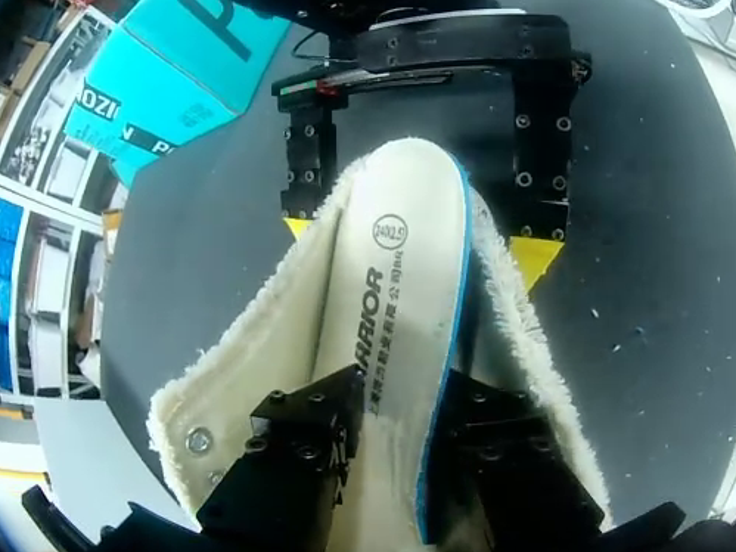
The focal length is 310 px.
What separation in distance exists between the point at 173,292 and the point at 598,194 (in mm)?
302

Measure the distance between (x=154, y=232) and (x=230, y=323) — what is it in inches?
6.61

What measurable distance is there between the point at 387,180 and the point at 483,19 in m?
0.069

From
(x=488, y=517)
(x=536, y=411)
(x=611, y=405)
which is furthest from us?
(x=611, y=405)

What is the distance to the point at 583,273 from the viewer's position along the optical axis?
11.2 cm

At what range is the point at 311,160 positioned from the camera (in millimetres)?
131

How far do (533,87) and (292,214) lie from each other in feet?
0.376

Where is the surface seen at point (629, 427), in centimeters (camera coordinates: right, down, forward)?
(11.4, 7.1, 9.0)

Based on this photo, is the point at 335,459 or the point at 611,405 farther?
the point at 611,405

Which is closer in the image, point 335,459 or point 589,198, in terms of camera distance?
point 335,459

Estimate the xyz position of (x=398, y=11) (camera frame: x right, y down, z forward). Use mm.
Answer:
(9, -99, 85)

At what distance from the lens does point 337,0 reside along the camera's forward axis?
3.19 inches

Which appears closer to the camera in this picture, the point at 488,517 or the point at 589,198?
the point at 488,517

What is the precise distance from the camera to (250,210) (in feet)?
0.661

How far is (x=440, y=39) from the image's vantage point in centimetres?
7.9

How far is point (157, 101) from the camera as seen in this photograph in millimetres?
205

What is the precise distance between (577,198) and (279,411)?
0.483 feet

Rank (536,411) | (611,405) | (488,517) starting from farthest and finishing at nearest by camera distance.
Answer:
(611,405)
(536,411)
(488,517)

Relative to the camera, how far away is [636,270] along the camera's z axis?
0.332 ft

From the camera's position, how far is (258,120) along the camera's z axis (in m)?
0.222

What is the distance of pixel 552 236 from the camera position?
91mm

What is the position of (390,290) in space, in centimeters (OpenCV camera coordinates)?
(0.8, 0.5, 10.6)

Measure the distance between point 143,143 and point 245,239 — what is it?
9.71 inches
